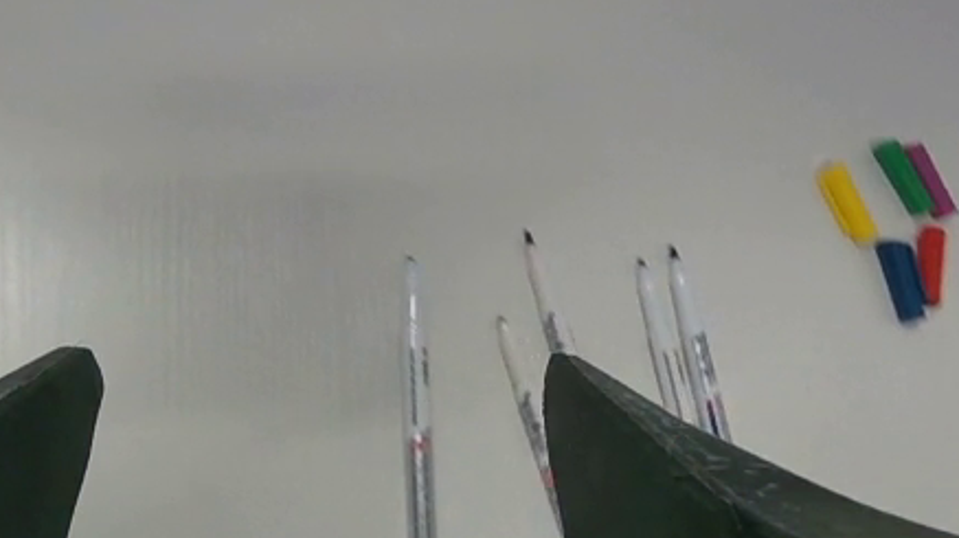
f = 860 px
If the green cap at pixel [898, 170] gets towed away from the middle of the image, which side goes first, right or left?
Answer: Right.
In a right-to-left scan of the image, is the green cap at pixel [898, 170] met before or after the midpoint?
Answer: Before.
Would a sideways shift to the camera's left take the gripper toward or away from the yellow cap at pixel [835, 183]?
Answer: Away from.
